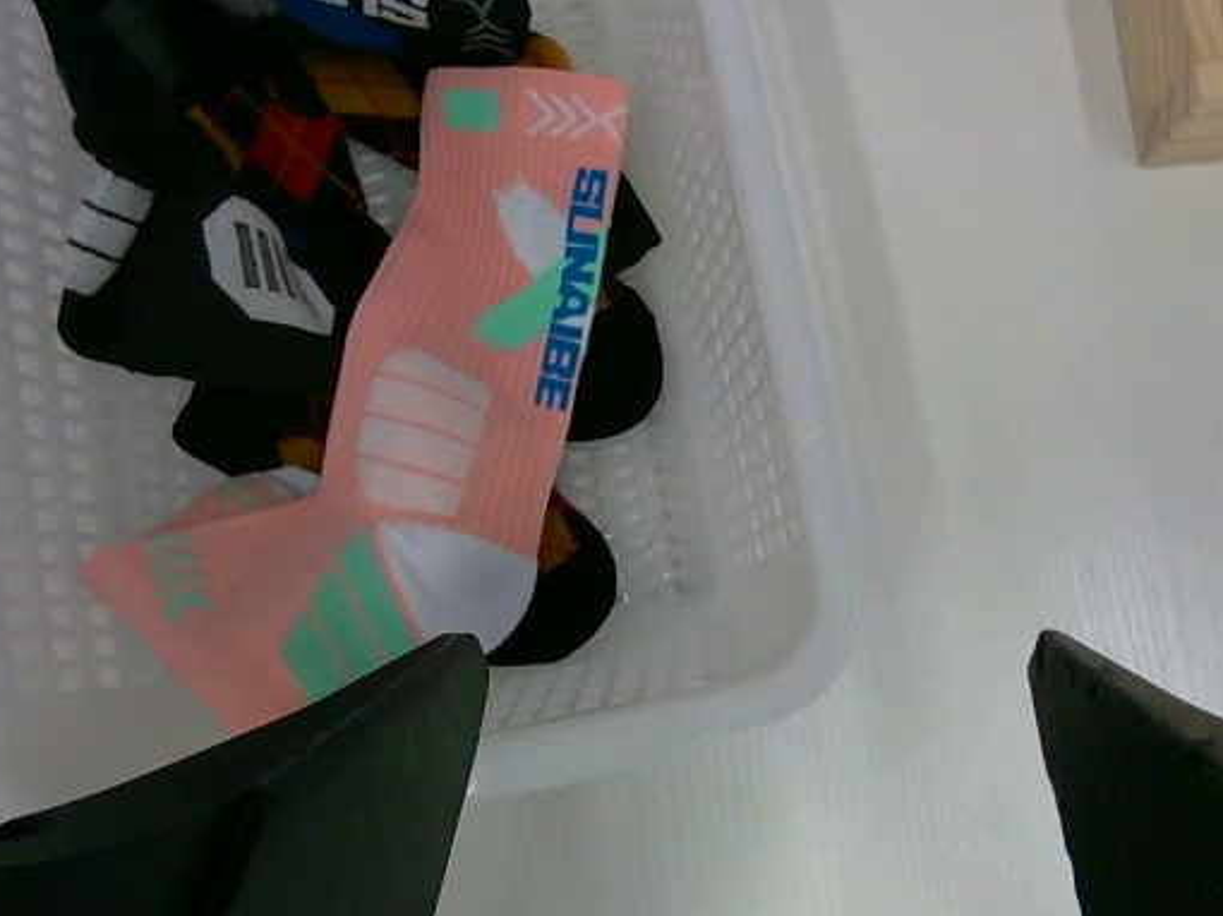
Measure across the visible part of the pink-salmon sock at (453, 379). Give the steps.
Physical size ≈ 23.9 cm
Edge pixels: (216, 714), (623, 141)
Apparent size = √((623 - 216)² + (714 - 141)²) = 703 px
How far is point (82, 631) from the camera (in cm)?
29.7
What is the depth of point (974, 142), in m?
0.389
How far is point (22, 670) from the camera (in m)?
0.276
